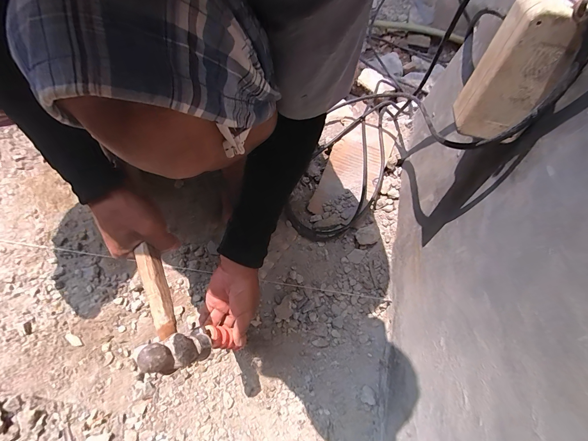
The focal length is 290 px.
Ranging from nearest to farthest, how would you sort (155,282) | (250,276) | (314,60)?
1. (314,60)
2. (155,282)
3. (250,276)

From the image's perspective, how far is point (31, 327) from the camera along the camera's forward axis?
589mm

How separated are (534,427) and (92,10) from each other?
1.234 ft

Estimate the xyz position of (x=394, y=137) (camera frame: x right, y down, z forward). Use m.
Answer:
(0.210, -0.173, 0.614)

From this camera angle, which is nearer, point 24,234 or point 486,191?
point 486,191

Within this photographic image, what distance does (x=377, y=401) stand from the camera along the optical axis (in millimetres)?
530

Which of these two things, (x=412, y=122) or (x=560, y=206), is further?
(x=412, y=122)

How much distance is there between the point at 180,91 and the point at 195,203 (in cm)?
49.2

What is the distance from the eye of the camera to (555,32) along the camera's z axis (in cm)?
20.2

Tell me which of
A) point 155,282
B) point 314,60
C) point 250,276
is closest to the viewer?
point 314,60

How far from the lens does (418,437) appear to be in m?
0.373

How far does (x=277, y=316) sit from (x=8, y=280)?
1.834 ft

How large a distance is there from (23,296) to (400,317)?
0.738 metres

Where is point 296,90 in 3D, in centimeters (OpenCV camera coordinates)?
(0.3, -13.9, 31.5)

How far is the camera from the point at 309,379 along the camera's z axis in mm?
565

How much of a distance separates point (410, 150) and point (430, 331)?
358 mm

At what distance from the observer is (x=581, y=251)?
0.198 metres

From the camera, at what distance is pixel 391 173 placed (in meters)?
0.629

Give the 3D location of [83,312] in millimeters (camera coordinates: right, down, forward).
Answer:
(-421, 184, 589)

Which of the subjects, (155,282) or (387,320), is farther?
(387,320)

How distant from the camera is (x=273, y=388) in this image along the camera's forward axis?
0.562 metres

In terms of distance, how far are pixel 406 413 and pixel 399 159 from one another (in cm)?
45.5

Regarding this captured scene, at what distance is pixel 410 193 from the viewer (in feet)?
1.847
